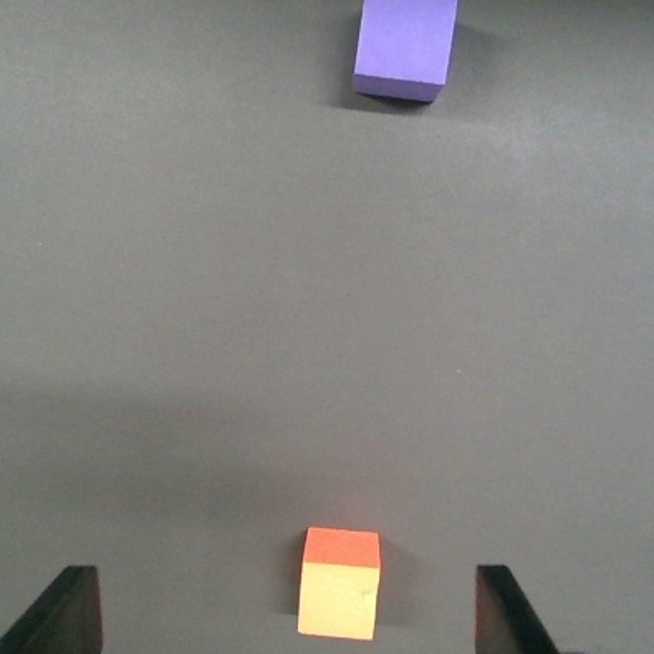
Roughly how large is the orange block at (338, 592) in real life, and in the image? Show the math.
Actual size ≈ 8.3 cm
Endpoints: (334, 638), (344, 531)
Size in the image = √((344 − 334)² + (638 − 531)²) = 107 px
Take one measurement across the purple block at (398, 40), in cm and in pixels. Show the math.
Actual size ≈ 6.3 cm
Endpoints: (357, 35), (452, 47)
Size in the image = √((452 − 357)² + (47 − 35)²) = 96 px
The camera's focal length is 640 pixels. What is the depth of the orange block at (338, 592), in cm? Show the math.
Distance from the camera = focal length × actual size / size in the image = 640 × 8.3 / 107 = 49.6 cm
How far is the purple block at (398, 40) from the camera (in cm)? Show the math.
Distance from the camera = focal length × actual size / size in the image = 640 × 6.3 / 96 = 42.0 cm
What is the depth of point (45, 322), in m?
0.530
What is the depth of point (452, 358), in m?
0.515
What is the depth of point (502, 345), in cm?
51.1
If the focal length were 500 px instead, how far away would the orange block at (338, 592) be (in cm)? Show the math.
Distance from the camera = focal length × actual size / size in the image = 500 × 8.3 / 107 = 38.8 cm
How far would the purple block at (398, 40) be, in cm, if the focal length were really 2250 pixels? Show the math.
Distance from the camera = focal length × actual size / size in the image = 2250 × 6.3 / 96 = 147.7 cm
